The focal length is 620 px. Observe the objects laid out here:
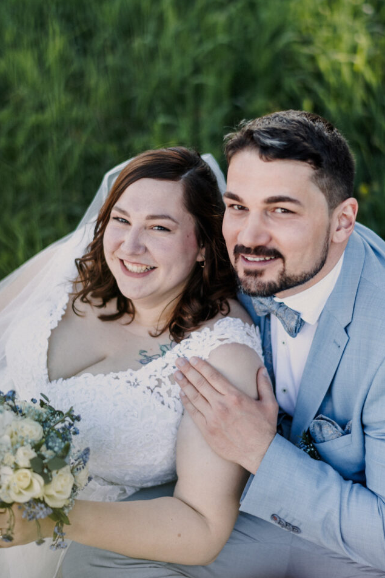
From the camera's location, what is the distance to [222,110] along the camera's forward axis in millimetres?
4508

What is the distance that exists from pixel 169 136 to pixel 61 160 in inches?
33.0

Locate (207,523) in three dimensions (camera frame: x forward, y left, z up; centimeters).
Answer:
(221, -5, -83)

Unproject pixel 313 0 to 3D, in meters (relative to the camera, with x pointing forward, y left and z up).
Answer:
(4.88, -0.96, 2.28)

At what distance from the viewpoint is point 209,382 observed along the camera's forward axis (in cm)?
231

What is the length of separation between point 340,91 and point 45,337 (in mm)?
2874

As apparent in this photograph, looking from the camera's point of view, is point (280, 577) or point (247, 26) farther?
point (247, 26)

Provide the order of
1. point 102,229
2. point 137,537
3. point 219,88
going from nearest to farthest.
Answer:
point 137,537 < point 102,229 < point 219,88

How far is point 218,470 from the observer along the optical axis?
2240 mm

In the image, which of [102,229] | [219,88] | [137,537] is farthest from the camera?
[219,88]

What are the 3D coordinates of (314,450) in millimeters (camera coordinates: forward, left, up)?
(2396, -470, -624)

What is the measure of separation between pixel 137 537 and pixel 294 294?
105 cm

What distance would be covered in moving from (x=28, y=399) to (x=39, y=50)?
3612 mm

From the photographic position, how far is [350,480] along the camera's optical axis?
2.28 m

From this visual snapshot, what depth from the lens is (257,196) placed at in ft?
7.11

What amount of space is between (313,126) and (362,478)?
1.34 m

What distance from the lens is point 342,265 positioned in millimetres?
2350

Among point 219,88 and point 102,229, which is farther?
point 219,88

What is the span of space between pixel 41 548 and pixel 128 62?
12.4ft

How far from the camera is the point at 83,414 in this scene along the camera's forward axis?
97.0 inches

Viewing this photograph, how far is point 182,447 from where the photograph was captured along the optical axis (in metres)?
2.34

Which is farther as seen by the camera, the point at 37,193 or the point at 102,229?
the point at 37,193

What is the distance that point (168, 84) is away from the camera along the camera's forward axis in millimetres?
4776
